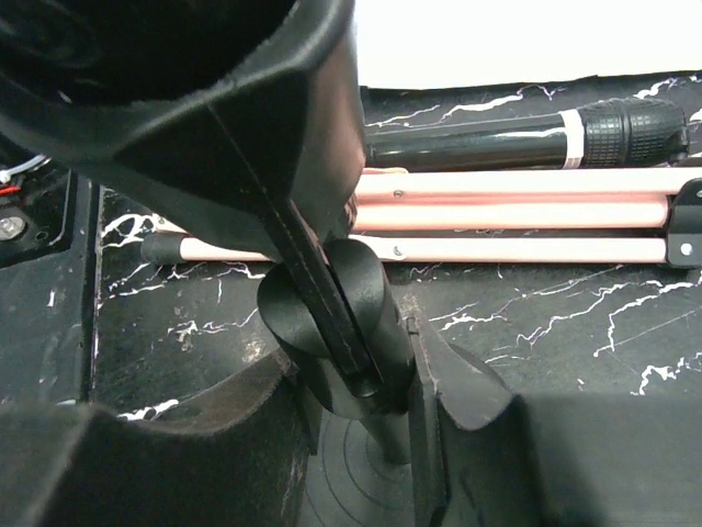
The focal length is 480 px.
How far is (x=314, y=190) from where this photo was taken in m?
0.07

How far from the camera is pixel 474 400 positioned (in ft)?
0.25

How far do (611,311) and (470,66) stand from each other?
8.93 inches

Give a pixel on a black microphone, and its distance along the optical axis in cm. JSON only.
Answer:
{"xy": [538, 137], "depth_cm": 27.8}

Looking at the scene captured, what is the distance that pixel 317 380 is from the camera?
10.6 centimetres

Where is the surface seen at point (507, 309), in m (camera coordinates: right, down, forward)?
(0.086, 0.025, 0.254)

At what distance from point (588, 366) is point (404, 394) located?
6.24 inches

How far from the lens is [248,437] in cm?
6.4

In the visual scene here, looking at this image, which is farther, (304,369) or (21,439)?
(304,369)

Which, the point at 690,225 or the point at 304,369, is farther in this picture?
the point at 690,225

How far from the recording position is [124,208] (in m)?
0.34

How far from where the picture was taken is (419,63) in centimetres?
38.1

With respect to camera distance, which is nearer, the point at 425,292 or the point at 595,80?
the point at 425,292

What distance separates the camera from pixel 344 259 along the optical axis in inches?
3.73

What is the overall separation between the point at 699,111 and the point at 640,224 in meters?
0.15

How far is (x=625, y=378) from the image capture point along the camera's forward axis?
0.22m

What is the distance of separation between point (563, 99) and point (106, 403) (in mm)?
357

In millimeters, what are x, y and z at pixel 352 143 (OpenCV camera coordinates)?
(0, -18, 72)
